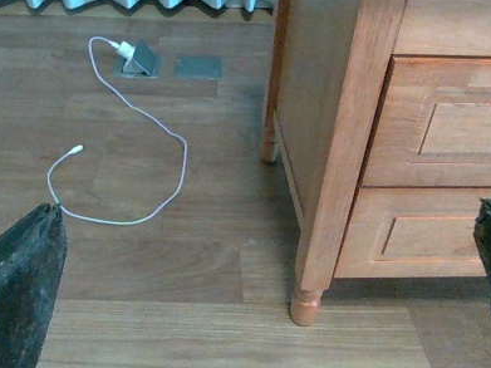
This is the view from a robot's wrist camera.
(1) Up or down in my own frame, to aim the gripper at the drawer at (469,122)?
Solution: down
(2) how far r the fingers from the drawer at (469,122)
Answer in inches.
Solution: 17.3
